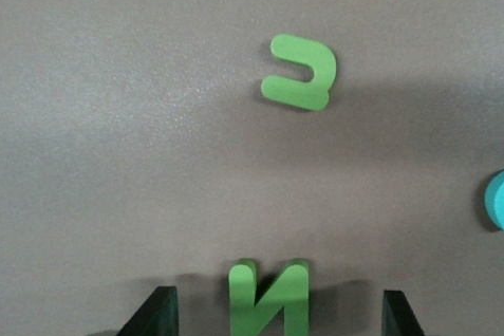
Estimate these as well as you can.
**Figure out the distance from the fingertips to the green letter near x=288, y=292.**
16mm

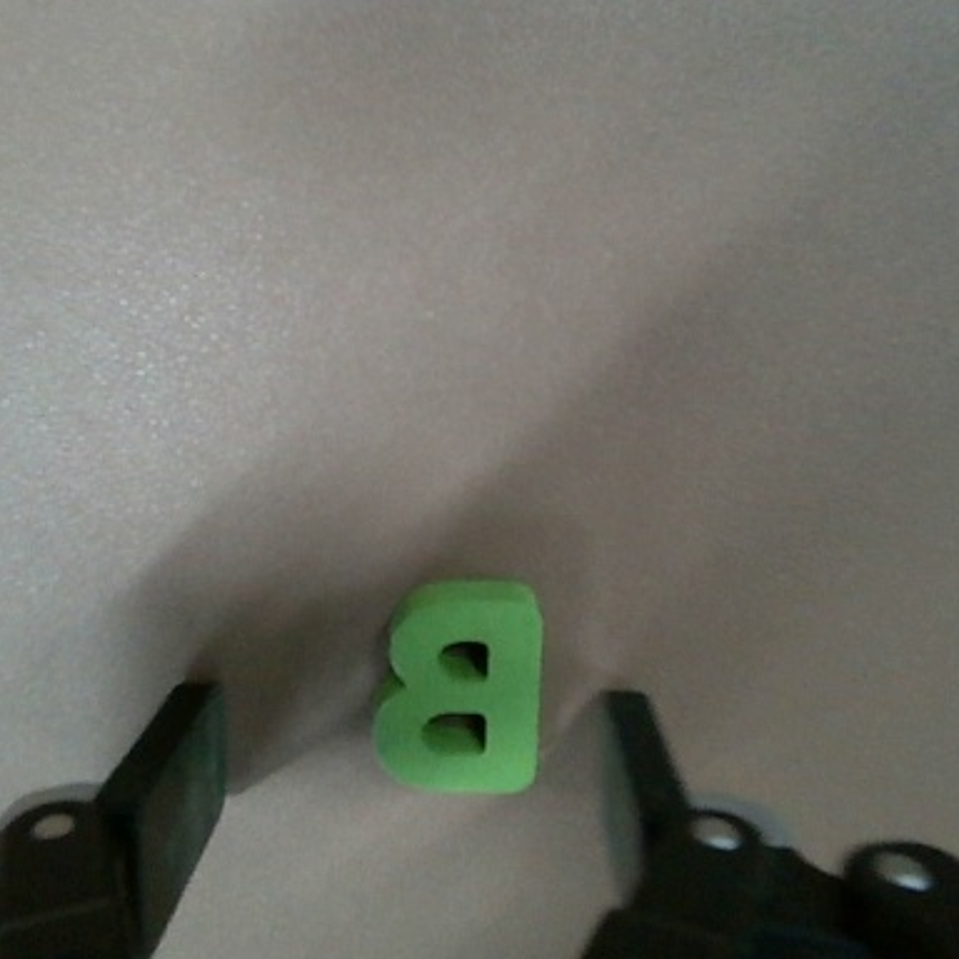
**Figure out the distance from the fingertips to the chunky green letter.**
28mm

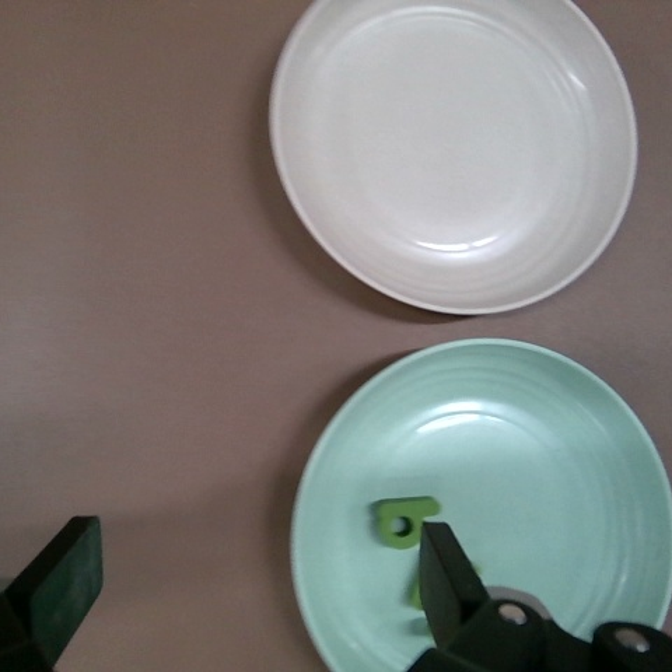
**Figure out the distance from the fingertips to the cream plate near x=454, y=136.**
249mm

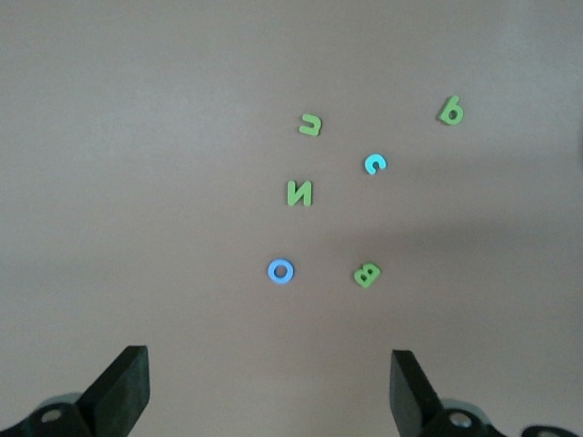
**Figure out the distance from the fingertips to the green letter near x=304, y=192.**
374mm

